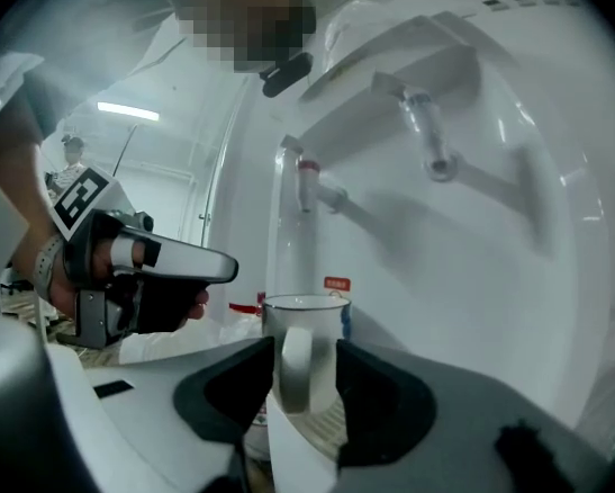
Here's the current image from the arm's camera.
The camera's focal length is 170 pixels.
Checking: how far is the red tap @ (307, 180) from my camera right now (cm)? Answer: 15.1
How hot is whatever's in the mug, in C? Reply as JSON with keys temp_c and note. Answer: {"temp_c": null, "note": "can't tell temperature from the photo"}
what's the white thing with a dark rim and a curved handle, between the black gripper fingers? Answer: It's a mug, probably enamel or ceramic.
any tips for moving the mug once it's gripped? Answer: Keep it upright and move slowly in case there's liquid in it, with a firm but gentle grip on the handle.
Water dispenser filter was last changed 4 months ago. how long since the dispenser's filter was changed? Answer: 4 months
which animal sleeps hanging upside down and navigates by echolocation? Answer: That's a bat, though not every bat species echolocates.
